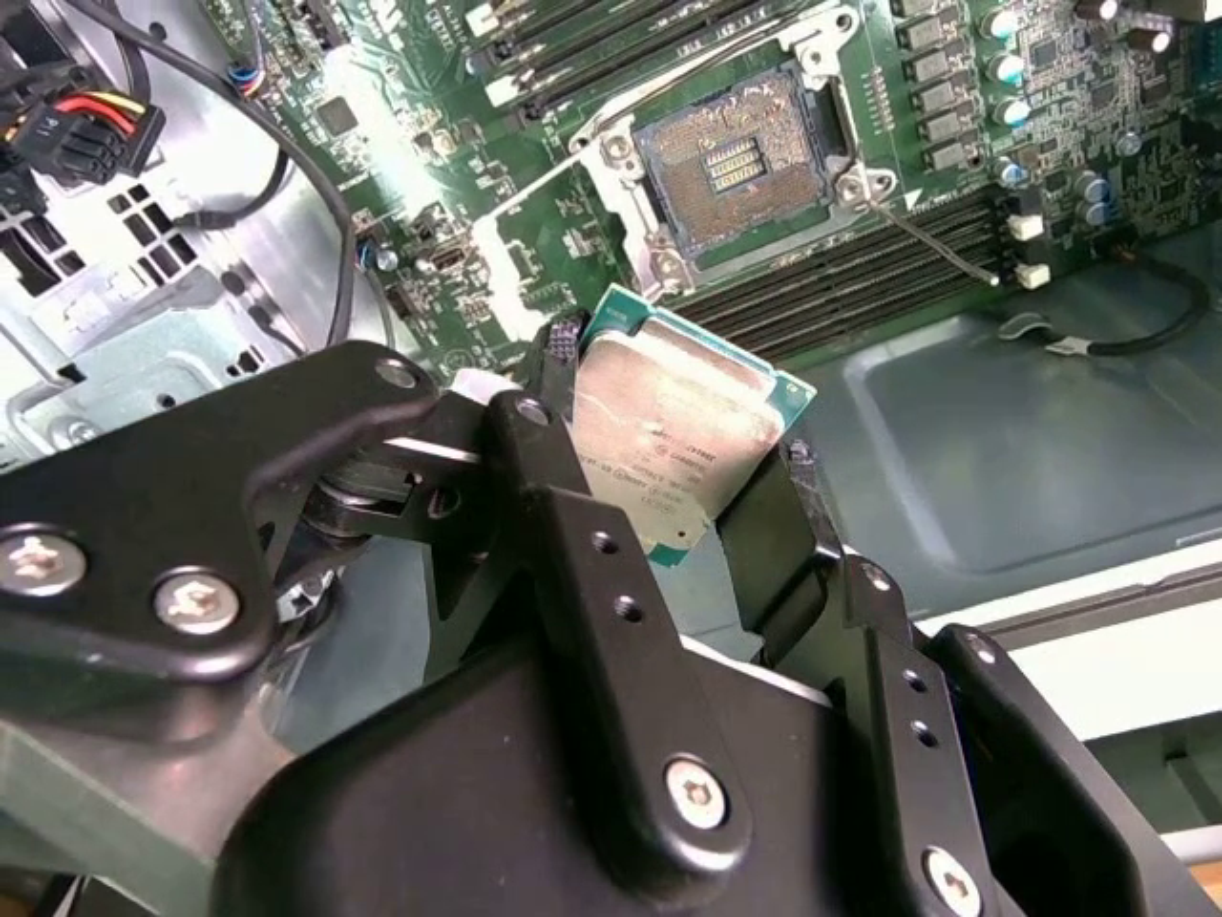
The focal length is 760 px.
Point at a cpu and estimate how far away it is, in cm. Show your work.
Pixel: (680, 447)
Endpoints: (577, 370), (745, 482)
Apparent size = √((745 − 577)² + (482 − 370)²) = 202 px
Actual size ≈ 4.2 cm
Distance = focal length × actual size ÷ apparent size = 760 × 4.2 ÷ 202 = 15.8 cm
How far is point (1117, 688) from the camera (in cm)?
45.7
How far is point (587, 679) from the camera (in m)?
0.07
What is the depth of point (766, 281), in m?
0.29
